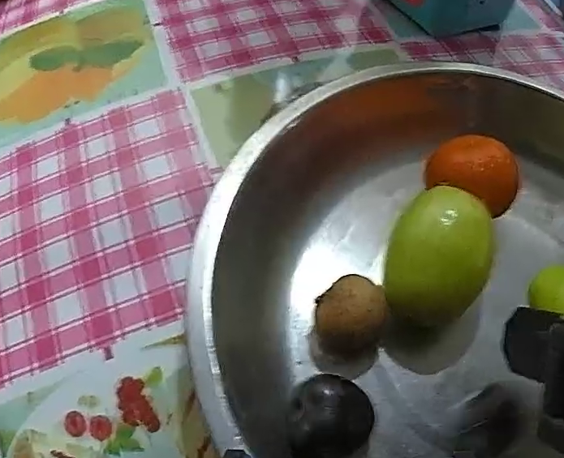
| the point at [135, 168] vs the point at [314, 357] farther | the point at [135, 168] |
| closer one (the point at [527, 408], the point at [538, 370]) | the point at [538, 370] |
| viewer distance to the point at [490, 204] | 19 centimetres |
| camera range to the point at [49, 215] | 21 centimetres |
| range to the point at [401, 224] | 17 centimetres |
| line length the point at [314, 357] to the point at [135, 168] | 12 centimetres |
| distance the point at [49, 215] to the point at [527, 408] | 22 centimetres |
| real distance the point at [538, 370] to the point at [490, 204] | 9 centimetres |
